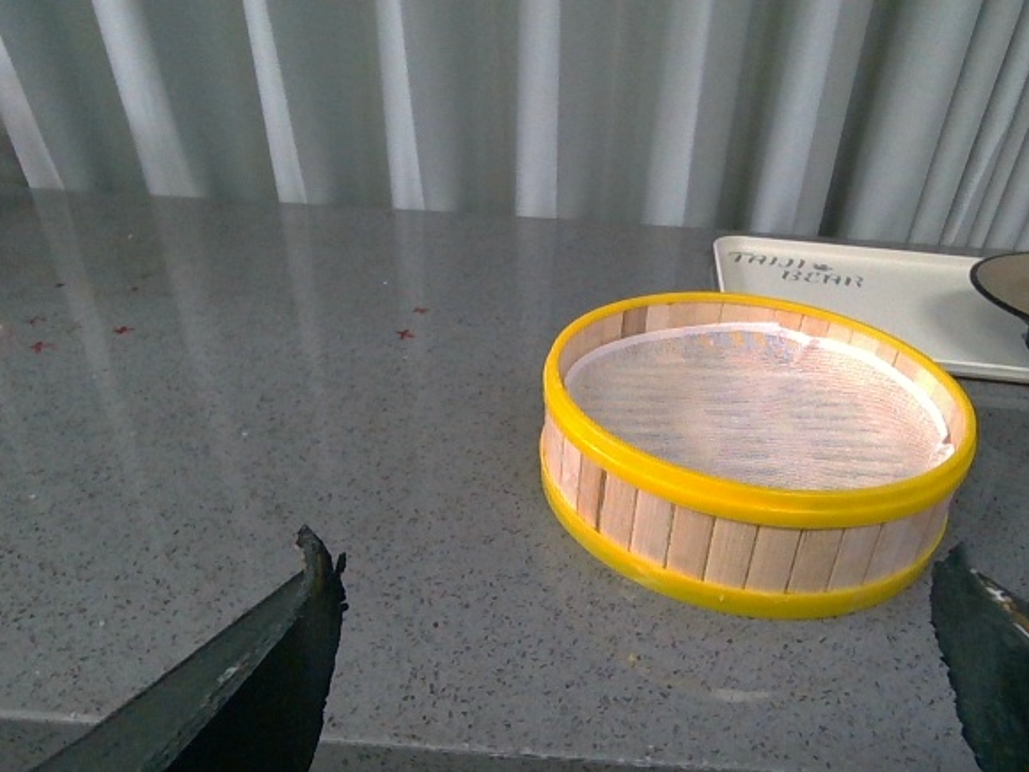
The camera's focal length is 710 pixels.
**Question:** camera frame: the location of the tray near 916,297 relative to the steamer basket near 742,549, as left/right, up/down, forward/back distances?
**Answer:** 26.1 centimeters right; 18.0 centimeters up; 37.8 centimeters forward

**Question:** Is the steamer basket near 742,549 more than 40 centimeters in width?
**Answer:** no

